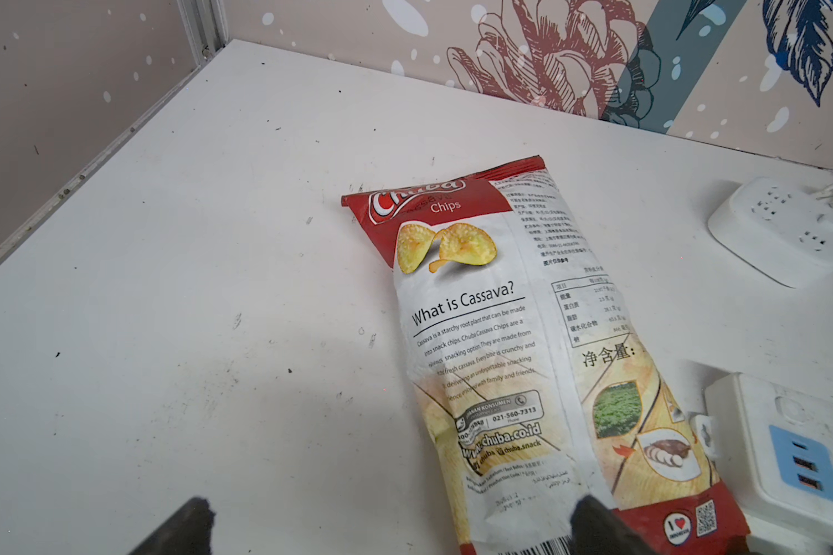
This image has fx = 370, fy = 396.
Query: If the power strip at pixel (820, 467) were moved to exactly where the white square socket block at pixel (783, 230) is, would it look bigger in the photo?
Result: no
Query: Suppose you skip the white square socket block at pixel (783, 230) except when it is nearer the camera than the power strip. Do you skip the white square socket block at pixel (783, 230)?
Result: yes
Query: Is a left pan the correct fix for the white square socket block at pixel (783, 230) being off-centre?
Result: no
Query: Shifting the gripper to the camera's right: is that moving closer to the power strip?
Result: yes
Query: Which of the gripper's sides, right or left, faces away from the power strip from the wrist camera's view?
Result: left
